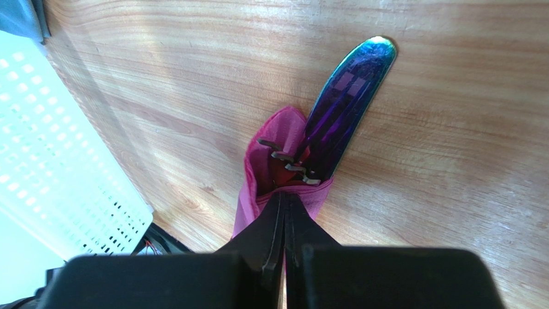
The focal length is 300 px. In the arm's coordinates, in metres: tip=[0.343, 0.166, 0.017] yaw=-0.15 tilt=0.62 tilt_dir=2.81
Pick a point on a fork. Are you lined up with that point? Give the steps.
Fork: pixel (295, 168)
Going straight down, the gripper lands at: (295, 187)
Error right in the image ≈ 0.006 m
Error up in the image ≈ 0.024 m
Image right, in the arm's axes = (cos(yaw), sin(yaw)) = (cos(-0.15), sin(-0.15)) = (0.989, -0.149)
Image up, in the arm's axes = (-sin(yaw), cos(yaw)) = (0.149, 0.989)
Move = error right × image right + error up × image up = 0.006 × (0.989, -0.149) + 0.024 × (0.149, 0.989) = (0.010, 0.023) m
Target = tip + move = (0.343, 0.166) + (0.010, 0.023) = (0.353, 0.189) m
Distance to move = √(0.010² + 0.023²) = 0.025 m
Lined up (within 0.02 m)? 0.025 ≥ 0.02, so no
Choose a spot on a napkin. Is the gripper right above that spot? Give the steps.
Napkin: pixel (254, 176)
Going straight down, the gripper lands at: (295, 187)
Error right in the image ≈ -0.011 m
Error up in the image ≈ 0.015 m
Image right, in the arm's axes = (cos(yaw), sin(yaw)) = (cos(-0.15), sin(-0.15)) = (0.989, -0.149)
Image up, in the arm's axes = (-sin(yaw), cos(yaw)) = (0.149, 0.989)
Move = error right × image right + error up × image up = -0.011 × (0.989, -0.149) + 0.015 × (0.149, 0.989) = (-0.009, 0.016) m
Target = tip + move = (0.343, 0.166) + (-0.009, 0.016) = (0.334, 0.182) m
Distance to move = √((-0.009)² + 0.016²) = 0.018 m
Lined up (within 0.02 m)? 0.018 < 0.02, so yes
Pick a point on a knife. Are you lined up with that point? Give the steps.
Knife: pixel (351, 86)
Going straight down, the gripper lands at: (295, 187)
Error right in the image ≈ 0.025 m
Error up in the image ≈ 0.069 m
Image right, in the arm's axes = (cos(yaw), sin(yaw)) = (cos(-0.15), sin(-0.15)) = (0.989, -0.149)
Image up, in the arm's axes = (-sin(yaw), cos(yaw)) = (0.149, 0.989)
Move = error right × image right + error up × image up = 0.025 × (0.989, -0.149) + 0.069 × (0.149, 0.989) = (0.035, 0.065) m
Target = tip + move = (0.343, 0.166) + (0.035, 0.065) = (0.378, 0.231) m
Distance to move = √(0.035² + 0.065²) = 0.074 m
Lined up (within 0.02 m)? 0.074 ≥ 0.02, so no
